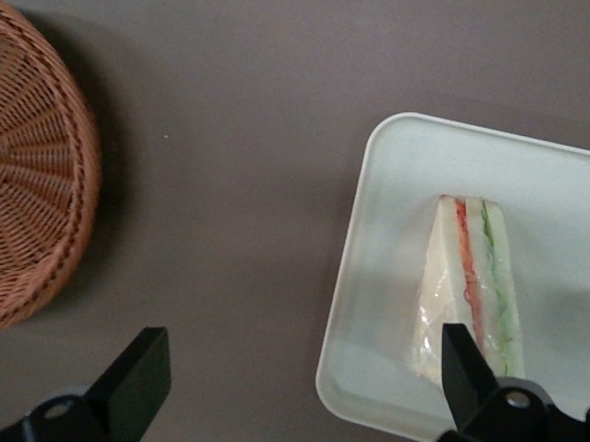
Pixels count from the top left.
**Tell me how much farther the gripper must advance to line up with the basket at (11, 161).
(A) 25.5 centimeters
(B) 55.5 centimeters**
(A)

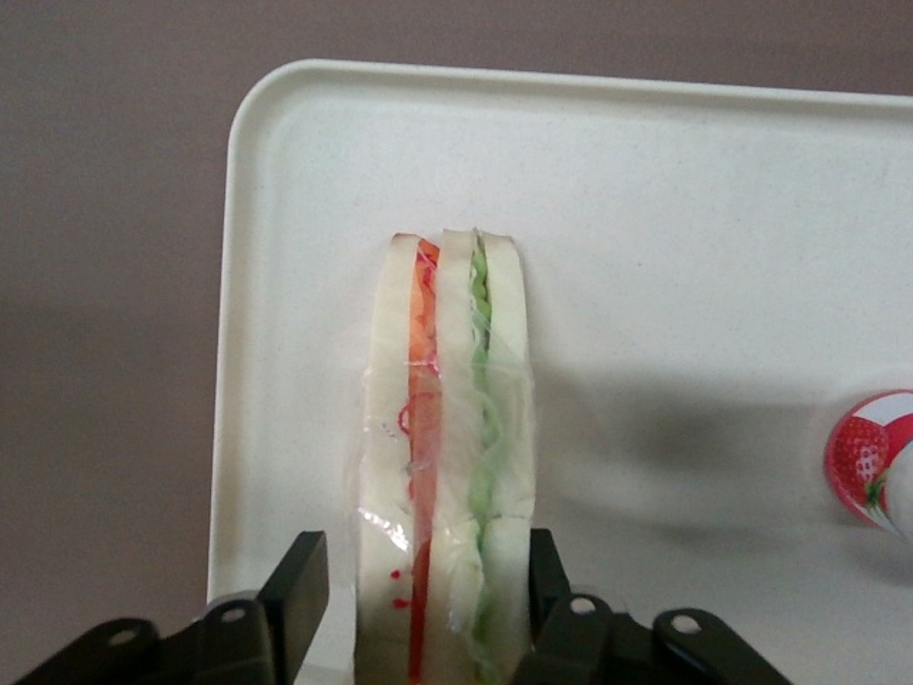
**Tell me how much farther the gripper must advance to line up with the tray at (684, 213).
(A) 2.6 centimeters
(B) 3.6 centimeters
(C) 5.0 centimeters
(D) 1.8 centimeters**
(C)

